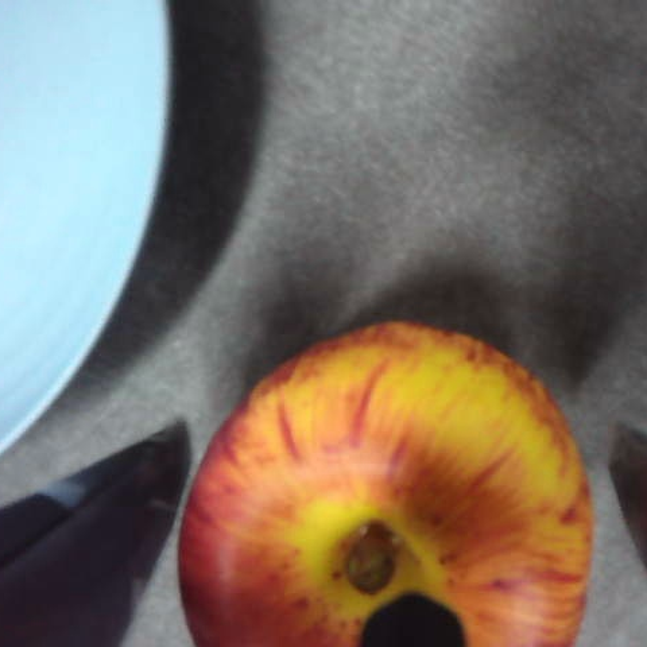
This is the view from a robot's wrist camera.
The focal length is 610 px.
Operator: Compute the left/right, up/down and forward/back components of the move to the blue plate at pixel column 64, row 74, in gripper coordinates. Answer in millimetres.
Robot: Left by 72 mm, up by 75 mm, forward by 25 mm.
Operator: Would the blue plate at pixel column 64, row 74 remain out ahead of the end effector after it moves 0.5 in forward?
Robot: Yep.
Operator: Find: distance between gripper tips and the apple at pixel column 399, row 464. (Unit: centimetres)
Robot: Approx. 4.9 cm.
